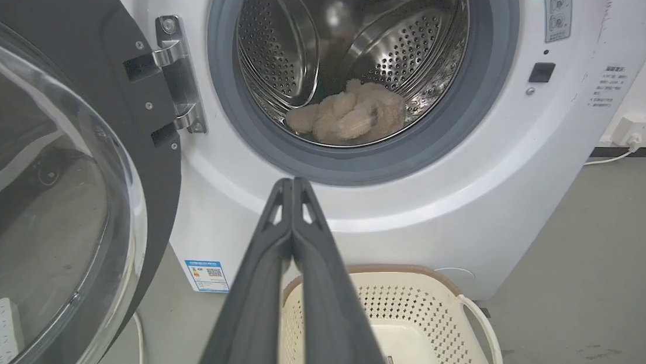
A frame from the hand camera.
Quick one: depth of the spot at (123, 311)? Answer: Maybe 21.9 centimetres.
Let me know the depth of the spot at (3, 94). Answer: Its depth is about 14.5 centimetres.
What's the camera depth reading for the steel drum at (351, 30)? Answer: I'd estimate 62.3 centimetres.
